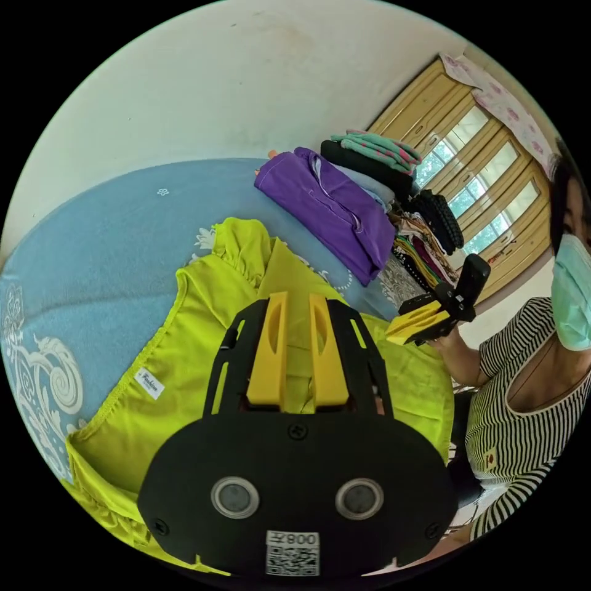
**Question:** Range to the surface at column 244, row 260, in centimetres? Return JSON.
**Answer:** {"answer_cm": 22.5}

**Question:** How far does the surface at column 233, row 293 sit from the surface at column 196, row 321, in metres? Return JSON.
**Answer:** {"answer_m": 0.057}

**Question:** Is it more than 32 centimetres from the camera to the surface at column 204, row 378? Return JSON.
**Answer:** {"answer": false}

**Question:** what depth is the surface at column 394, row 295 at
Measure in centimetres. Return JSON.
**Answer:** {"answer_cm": 46.2}

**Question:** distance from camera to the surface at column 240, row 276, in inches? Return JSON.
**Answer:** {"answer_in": 8.7}

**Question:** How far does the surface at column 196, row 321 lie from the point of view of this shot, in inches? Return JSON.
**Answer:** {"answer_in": 7.0}

